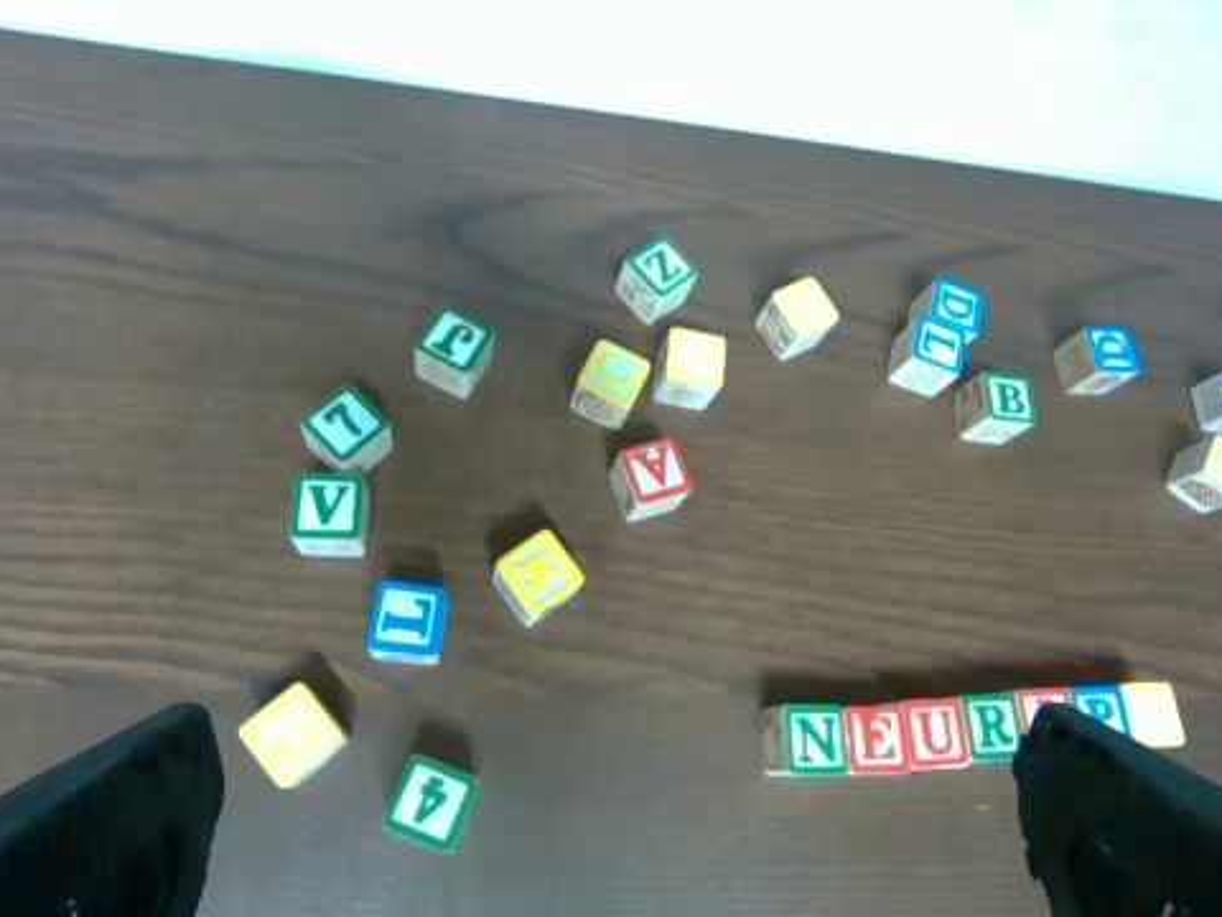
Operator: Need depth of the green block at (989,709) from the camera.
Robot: 39.1 centimetres.
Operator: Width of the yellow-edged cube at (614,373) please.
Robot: Probably around 3.0 centimetres.
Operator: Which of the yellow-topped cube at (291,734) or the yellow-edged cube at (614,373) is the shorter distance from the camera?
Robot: The closer one is the yellow-topped cube.
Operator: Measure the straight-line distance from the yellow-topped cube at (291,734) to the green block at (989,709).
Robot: That's roughly 31.4 centimetres.
